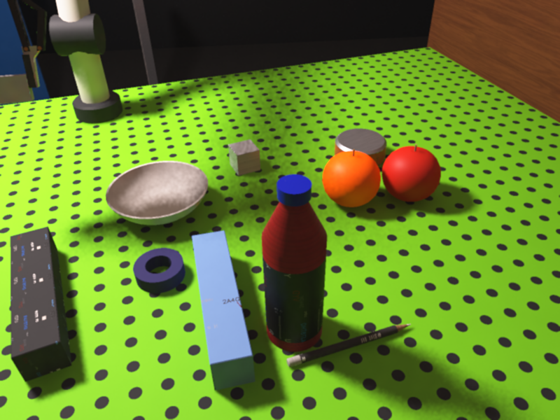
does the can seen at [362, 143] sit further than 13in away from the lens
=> Yes.
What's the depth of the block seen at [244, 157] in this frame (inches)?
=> 29.7in.
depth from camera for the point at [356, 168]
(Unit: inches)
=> 25.6in.
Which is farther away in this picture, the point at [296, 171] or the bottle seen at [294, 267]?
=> The point at [296, 171].
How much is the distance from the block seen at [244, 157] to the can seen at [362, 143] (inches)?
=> 7.6in.
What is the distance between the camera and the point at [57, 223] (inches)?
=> 26.8in.
